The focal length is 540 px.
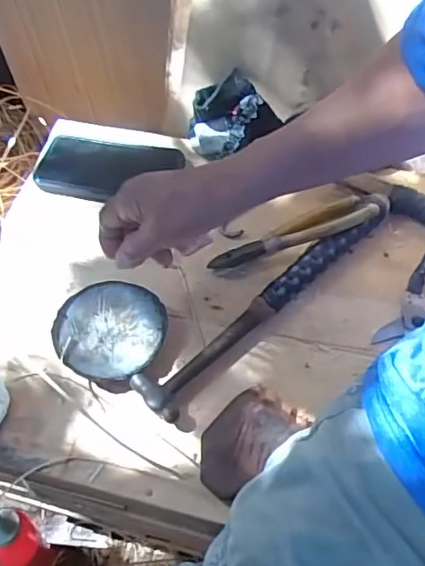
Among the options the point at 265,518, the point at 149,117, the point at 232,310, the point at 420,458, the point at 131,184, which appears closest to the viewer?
the point at 420,458

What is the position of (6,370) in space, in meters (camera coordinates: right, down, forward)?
(-0.183, 0.077, 0.480)

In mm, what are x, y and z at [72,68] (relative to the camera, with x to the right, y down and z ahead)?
(-208, -319, 794)

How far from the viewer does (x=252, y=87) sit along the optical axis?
1.920 feet

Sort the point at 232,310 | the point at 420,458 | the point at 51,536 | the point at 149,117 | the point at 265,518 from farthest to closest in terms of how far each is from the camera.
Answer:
the point at 149,117 → the point at 51,536 → the point at 232,310 → the point at 265,518 → the point at 420,458

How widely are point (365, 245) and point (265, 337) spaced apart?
0.144 m

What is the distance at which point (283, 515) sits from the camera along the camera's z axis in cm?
34.8

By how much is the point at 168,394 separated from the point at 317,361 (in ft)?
0.444

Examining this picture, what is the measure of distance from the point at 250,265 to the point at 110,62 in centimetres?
44.4

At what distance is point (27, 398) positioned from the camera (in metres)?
0.473

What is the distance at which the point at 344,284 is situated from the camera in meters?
0.523

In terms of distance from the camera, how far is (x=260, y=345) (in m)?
0.492

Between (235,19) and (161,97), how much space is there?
301 millimetres

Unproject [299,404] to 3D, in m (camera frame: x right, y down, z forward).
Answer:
(0.074, 0.103, 0.464)

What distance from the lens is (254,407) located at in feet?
1.490

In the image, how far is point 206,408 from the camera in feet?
1.534

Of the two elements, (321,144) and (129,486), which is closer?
(321,144)

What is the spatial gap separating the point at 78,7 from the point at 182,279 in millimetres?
437

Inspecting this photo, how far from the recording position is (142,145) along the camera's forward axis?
60.2cm

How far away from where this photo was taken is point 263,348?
491 mm

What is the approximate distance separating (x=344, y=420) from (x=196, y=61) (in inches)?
16.25

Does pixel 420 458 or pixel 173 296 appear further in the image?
pixel 173 296
